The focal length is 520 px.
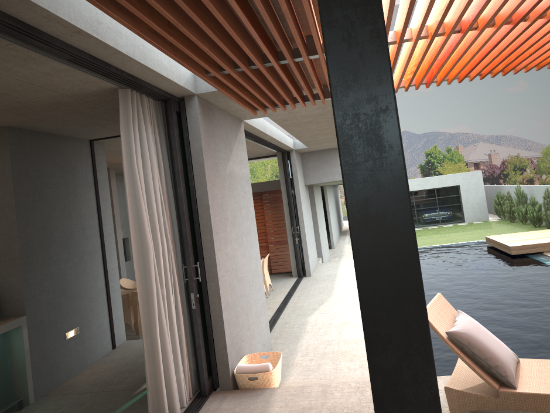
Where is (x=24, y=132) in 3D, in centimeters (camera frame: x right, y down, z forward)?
(-287, -84, 583)

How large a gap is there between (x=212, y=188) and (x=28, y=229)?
2.16m

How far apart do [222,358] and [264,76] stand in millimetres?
2777

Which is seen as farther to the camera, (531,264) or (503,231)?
(503,231)

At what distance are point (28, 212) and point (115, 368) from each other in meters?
2.17

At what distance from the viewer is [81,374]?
636cm

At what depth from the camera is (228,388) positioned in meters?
5.26

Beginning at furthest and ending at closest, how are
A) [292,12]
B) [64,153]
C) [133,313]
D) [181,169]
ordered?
1. [133,313]
2. [64,153]
3. [181,169]
4. [292,12]

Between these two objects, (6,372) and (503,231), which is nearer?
(6,372)

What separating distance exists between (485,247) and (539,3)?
1217 centimetres

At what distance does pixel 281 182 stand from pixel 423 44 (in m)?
9.59

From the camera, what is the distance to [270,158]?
50.6 ft

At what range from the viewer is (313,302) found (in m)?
10.3

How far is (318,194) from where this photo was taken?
19162mm

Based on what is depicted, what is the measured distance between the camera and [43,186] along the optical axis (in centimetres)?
609

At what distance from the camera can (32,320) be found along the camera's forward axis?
224 inches

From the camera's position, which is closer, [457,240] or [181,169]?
[181,169]

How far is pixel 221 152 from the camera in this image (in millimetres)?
5947

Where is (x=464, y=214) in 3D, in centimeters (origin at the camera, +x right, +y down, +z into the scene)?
(1060, 42, 2920)

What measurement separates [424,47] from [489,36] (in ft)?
1.50

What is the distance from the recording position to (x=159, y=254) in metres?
4.75

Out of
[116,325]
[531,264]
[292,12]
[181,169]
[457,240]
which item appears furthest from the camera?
[457,240]

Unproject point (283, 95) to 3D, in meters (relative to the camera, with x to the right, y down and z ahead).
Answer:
(0.08, -1.06, 4.87)
